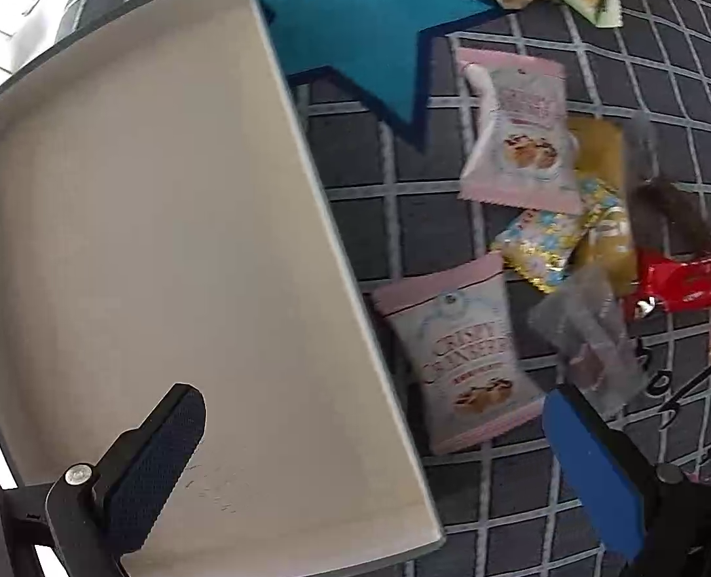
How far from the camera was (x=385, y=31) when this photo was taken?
306 mm

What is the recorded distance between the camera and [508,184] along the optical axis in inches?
11.31

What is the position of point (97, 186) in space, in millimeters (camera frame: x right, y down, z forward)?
(-221, -83, 283)

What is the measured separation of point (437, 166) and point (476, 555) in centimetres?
34.2

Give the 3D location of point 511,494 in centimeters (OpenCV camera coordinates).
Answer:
(13.1, 17.9, 29.3)

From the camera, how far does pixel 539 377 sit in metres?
0.289

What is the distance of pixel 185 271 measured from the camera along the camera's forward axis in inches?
11.16

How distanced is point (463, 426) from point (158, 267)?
26.3cm

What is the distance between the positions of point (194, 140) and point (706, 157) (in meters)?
0.503

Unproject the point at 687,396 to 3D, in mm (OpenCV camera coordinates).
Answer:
(327, 114, 287)

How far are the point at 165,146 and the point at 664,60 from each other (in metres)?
0.515

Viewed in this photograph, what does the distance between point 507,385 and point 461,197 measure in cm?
15.0

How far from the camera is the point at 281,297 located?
0.932 ft

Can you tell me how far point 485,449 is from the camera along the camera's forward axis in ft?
0.963

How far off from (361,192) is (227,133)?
0.381 ft

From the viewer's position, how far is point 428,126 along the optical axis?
0.304 metres

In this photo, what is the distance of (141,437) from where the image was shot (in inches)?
3.22

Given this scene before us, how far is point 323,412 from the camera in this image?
28.3 cm
